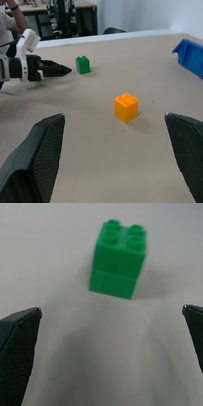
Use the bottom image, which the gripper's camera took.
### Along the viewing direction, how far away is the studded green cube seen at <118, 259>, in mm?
130mm

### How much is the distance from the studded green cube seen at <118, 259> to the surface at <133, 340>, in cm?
5.1cm

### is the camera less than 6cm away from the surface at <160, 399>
no

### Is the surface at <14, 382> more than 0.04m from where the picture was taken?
yes

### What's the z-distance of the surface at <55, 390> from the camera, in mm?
92mm

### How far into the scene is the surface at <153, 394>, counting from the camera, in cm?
10.1cm

